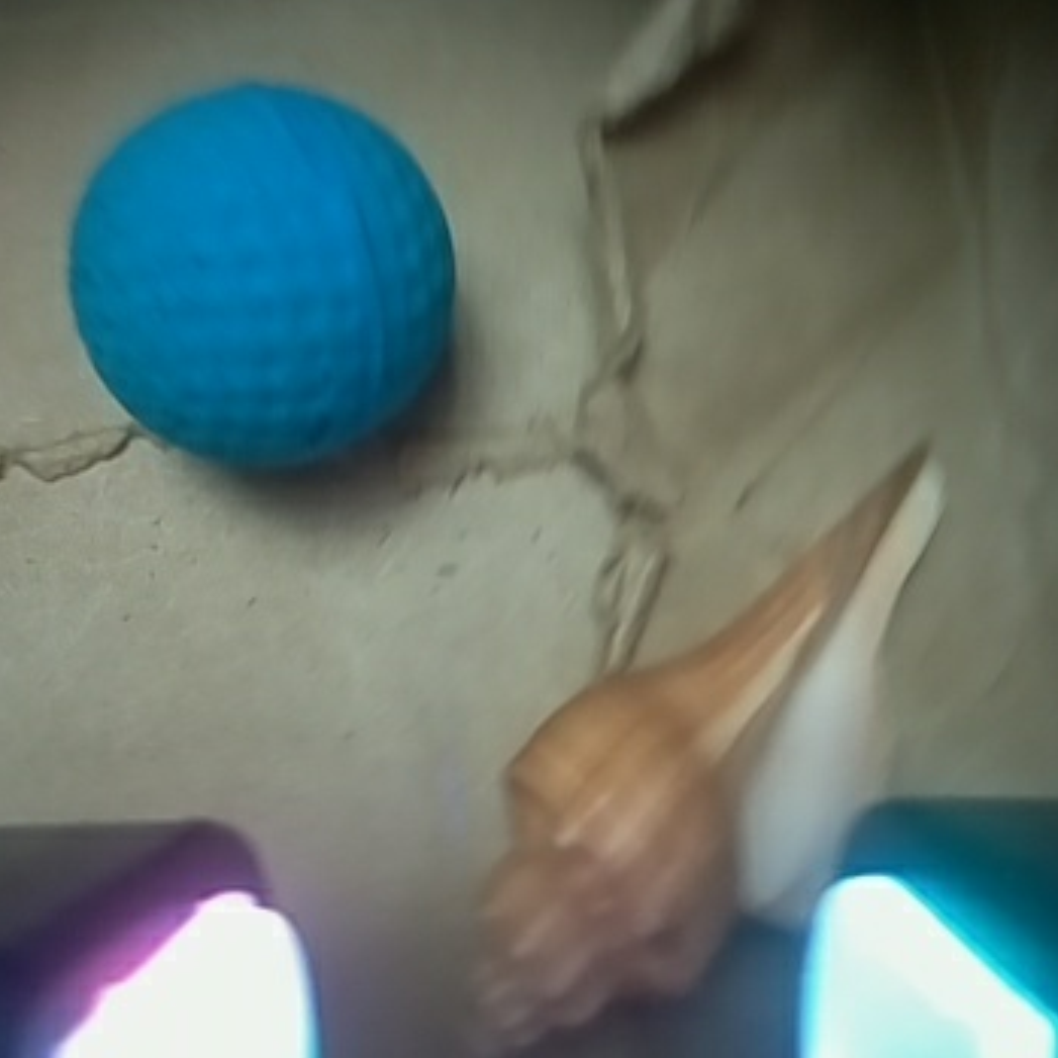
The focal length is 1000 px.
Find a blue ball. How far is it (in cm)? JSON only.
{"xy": [265, 259], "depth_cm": 9.5}
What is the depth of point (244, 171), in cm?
9.5
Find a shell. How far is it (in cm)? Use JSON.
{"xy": [613, 886], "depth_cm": 9.3}
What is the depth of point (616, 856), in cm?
9.3
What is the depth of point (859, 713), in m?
0.12
